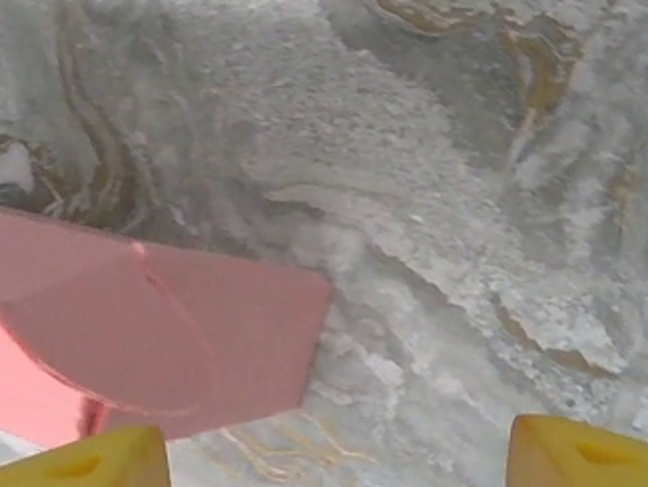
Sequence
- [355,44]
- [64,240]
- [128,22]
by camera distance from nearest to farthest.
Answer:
[64,240], [355,44], [128,22]

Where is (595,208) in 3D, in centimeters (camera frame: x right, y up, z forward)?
(7.8, 1.0, 22.3)

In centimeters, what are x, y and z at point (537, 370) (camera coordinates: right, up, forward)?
(6.0, -3.5, 22.4)

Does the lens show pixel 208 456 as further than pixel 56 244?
Yes

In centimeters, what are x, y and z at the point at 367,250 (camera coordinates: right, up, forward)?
(1.4, -0.2, 24.6)

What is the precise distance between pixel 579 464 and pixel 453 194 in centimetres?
16.4

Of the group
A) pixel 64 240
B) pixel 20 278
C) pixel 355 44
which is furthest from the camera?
pixel 355 44

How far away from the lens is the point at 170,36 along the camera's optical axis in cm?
28.1

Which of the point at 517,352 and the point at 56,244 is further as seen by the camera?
the point at 517,352

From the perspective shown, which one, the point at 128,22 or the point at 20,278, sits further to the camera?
the point at 128,22

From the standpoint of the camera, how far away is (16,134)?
302 millimetres

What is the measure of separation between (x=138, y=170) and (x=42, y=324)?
15.7cm

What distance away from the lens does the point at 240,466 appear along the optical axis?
253 mm

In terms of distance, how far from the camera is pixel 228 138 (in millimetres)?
268

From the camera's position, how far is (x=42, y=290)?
13.2 cm

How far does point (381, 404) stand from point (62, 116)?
16.1 cm

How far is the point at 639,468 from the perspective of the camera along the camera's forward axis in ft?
0.257

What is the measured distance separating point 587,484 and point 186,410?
10.5 centimetres

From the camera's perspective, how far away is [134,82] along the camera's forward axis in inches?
11.22

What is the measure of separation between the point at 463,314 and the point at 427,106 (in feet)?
0.214

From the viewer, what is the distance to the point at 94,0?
0.296 meters

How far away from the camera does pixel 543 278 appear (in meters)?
0.226

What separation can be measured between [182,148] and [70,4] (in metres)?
0.083
